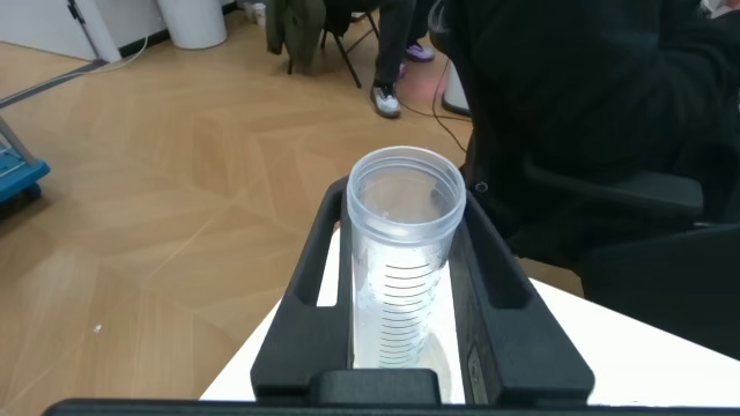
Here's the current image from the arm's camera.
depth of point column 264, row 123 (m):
1.75
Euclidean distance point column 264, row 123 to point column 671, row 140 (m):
1.58
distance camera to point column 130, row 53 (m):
2.24
